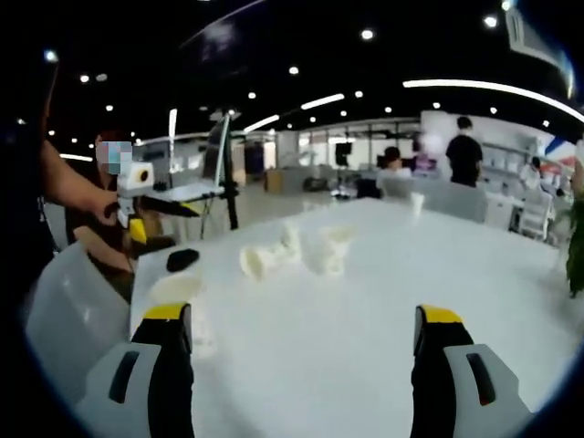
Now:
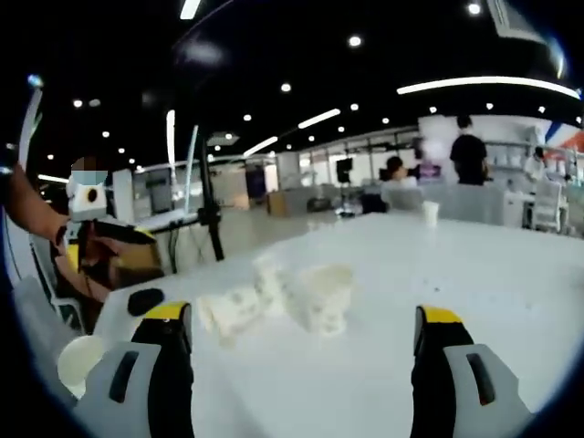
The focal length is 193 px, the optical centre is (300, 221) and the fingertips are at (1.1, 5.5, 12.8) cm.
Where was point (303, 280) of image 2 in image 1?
[320, 237]
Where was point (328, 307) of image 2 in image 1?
[336, 253]
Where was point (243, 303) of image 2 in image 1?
[275, 253]
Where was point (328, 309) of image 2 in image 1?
[336, 254]
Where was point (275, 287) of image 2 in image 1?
[297, 243]
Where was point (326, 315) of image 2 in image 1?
[334, 259]
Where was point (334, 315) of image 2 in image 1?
[339, 258]
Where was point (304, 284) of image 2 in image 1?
[320, 238]
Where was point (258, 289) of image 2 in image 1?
[285, 244]
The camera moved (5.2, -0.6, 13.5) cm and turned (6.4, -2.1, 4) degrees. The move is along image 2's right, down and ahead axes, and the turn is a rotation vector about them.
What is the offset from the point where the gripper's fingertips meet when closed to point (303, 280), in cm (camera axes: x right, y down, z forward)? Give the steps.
In image 1: (320, 237)
Lens distortion: small
Without the rotation = (320, 237) rotated by (-6.4, 2.1, -4) degrees = (329, 257)
Disparity in x = 329 - 303 = 26 px
Pixels from centre = 329 - 300 = 29 px
Depth = (focal length * move right - pixels from centre * move ahead) / disparity = (193 * 5.2 - 29 * 13.5) / 26 = (1003.6 - 391.5) / 26 = 612.1 / 26 = 23.5 cm
Right of the camera: about 0.3 cm
Down from the camera: about 7.3 cm
Offset = (right, down, depth) - fingertips = (0.3, 7.3, 23.5) - (1.1, 5.5, 12.8) = (-0.8, 1.8, 10.7) cm
Between the fingers? no
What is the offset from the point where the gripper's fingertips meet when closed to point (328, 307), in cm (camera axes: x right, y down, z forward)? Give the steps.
In image 1: (336, 253)
Lens distortion: too large to triangulate
Depth by eye: about 20.0 cm
Right of the camera: about 3.1 cm
Down from the camera: about 9.7 cm
Offset = (right, down, depth) - fingertips = (3.1, 9.7, 20.0) - (1.1, 5.5, 12.8) = (2.0, 4.2, 7.2) cm
Between the fingers? no
